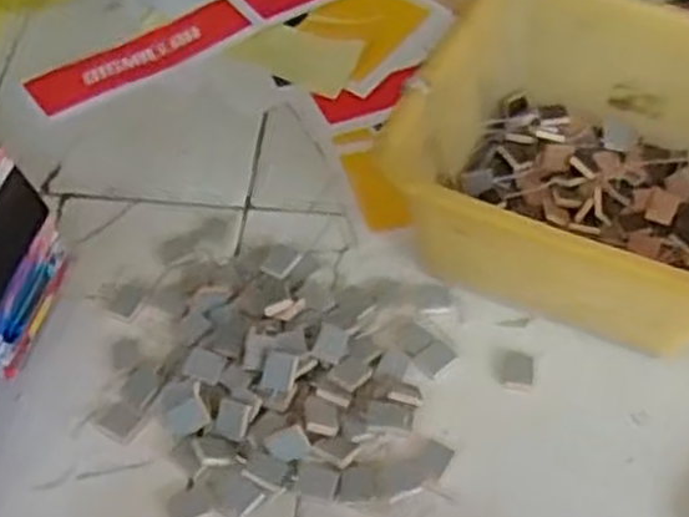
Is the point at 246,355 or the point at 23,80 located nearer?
the point at 246,355

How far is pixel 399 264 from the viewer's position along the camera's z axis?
0.696 metres

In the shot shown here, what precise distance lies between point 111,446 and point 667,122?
0.492m

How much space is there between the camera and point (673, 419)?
612 mm

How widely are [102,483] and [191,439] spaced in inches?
2.28

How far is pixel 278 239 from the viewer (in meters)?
0.701

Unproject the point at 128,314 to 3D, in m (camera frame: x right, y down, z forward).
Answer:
(-0.146, 0.039, 0.656)

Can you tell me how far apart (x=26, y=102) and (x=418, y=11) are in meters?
0.339

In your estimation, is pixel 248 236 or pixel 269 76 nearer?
pixel 248 236

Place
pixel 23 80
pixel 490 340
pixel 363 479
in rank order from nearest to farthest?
1. pixel 363 479
2. pixel 490 340
3. pixel 23 80

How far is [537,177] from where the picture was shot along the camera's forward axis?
72.8 centimetres

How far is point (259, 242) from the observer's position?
0.698 metres

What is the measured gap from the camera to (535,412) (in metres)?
0.611

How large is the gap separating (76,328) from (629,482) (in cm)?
37.7

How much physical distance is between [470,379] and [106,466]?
237 mm

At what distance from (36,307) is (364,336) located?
0.211 metres

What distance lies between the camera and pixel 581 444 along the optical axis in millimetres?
599

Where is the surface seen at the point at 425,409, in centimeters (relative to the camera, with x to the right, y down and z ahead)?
(5.3, 9.8, 60.8)

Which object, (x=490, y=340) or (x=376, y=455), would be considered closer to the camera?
(x=376, y=455)

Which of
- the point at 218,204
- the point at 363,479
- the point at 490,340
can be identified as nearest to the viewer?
the point at 363,479

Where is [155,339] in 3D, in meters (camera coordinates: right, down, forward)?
(-0.126, 0.055, 0.643)

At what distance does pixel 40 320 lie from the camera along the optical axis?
2.045 feet

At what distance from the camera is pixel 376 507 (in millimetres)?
568
